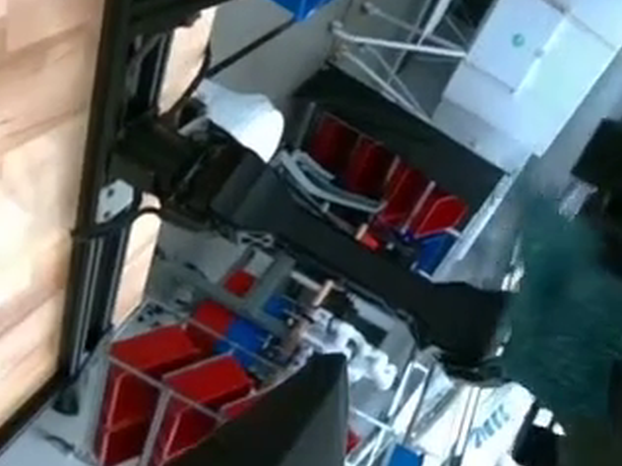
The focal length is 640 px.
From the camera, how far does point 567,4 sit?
13.553 feet

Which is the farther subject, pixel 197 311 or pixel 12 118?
pixel 197 311

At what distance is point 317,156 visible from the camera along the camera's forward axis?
4.57 meters

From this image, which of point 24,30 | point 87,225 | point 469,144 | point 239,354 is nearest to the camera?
point 24,30

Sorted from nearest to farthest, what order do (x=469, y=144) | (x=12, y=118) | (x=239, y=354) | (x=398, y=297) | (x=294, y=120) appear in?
(x=12, y=118), (x=398, y=297), (x=239, y=354), (x=294, y=120), (x=469, y=144)

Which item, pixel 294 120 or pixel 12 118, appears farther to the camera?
pixel 294 120

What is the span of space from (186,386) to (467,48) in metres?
3.08

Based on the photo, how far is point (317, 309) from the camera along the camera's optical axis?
3.64 metres

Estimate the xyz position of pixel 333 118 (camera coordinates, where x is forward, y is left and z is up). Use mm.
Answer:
(4608, -185, 805)

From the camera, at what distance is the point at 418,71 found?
4.93 metres

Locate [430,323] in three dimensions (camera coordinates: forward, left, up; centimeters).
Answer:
(56.7, -11.0, -8.3)

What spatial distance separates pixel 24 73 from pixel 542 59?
4.46m

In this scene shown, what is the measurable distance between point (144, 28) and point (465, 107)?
4.56 metres

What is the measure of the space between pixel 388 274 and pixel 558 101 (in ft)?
14.42

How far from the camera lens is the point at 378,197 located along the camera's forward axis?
443.2 cm

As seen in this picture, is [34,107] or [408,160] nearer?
[34,107]

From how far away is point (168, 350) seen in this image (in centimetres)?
331.8

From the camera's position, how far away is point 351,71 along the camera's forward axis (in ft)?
16.43

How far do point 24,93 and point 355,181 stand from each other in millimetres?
4047

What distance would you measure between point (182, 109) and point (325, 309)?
3014mm

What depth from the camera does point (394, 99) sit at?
4994mm

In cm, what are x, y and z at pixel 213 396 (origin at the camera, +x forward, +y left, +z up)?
(319.7, 46.1, -80.6)

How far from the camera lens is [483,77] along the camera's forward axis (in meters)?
4.63
